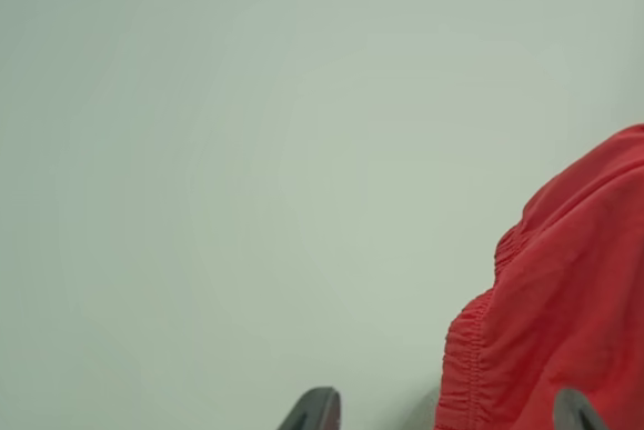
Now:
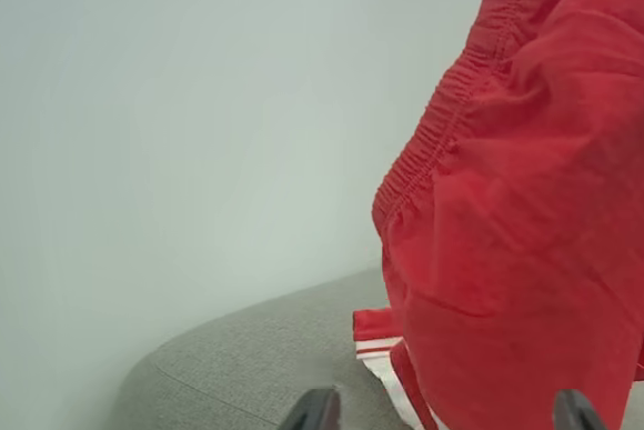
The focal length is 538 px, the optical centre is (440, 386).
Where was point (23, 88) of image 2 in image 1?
[388, 191]
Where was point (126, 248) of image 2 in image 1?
[428, 307]
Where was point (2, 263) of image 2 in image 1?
[352, 315]
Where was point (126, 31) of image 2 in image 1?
[457, 146]
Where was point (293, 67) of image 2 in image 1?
[568, 161]
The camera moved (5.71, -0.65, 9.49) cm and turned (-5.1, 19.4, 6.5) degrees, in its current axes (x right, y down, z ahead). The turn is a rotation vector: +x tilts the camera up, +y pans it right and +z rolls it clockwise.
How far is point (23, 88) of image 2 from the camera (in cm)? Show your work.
In image 1: (388, 191)
Lens distortion: too large to triangulate
Depth ≈ 37.9 cm
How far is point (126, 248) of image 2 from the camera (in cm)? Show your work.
In image 1: (428, 307)
Lens distortion: too large to triangulate
Depth ≈ 50.0 cm
